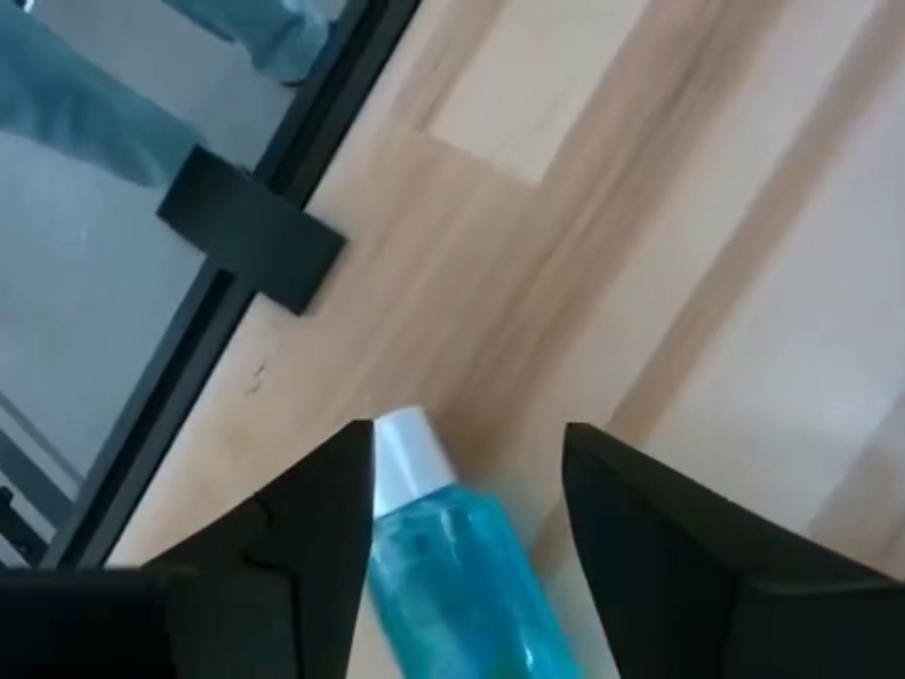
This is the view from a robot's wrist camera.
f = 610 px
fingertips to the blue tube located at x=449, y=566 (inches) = 1.2
